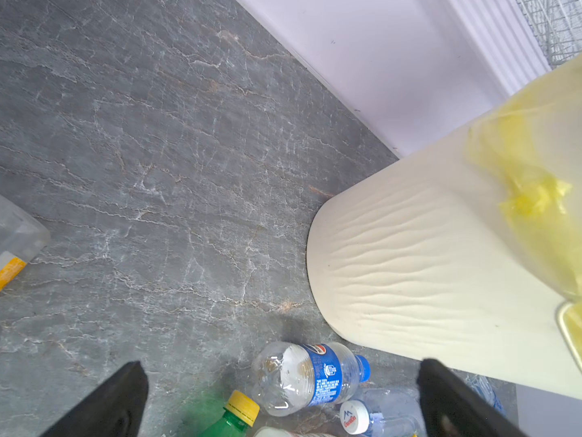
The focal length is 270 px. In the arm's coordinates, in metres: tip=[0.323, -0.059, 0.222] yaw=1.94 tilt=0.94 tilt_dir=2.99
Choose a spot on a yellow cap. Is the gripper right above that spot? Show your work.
Yellow cap: pixel (240, 405)
Where the gripper would land: (149, 341)
Offset right in the picture ≈ 0.077 m
Offset up in the picture ≈ -0.053 m
Picture right, in the arm's axes = (cos(yaw), sin(yaw)) = (cos(1.94), sin(1.94)) = (-0.361, 0.933)
Picture up, in the arm's axes = (-sin(yaw), cos(yaw)) = (-0.933, -0.361)
Move = offset right × picture right + offset up × picture up = 0.077 × (-0.361, 0.933) + (-0.053) × (-0.933, -0.361) = (0.022, 0.091) m
New position = tip + move = (0.323, -0.059) + (0.022, 0.091) = (0.345, 0.032) m
Distance to move = √(0.022² + 0.091²) = 0.094 m
Lined up (within 0.02 m)? 0.094 ≥ 0.02, so no
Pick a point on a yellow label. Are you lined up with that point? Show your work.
Yellow label: pixel (13, 269)
Where the gripper would land: (149, 341)
Offset right in the picture ≈ -0.101 m
Offset up in the picture ≈ 0.051 m
Picture right, in the arm's axes = (cos(yaw), sin(yaw)) = (cos(1.94), sin(1.94)) = (-0.361, 0.933)
Picture up, in the arm's axes = (-sin(yaw), cos(yaw)) = (-0.933, -0.361)
Move = offset right × picture right + offset up × picture up = -0.101 × (-0.361, 0.933) + 0.051 × (-0.933, -0.361) = (-0.011, -0.113) m
New position = tip + move = (0.323, -0.059) + (-0.011, -0.113) = (0.312, -0.172) m
Distance to move = √((-0.011)² + (-0.113)²) = 0.114 m
Lined up (within 0.02 m)? 0.114 ≥ 0.02, so no
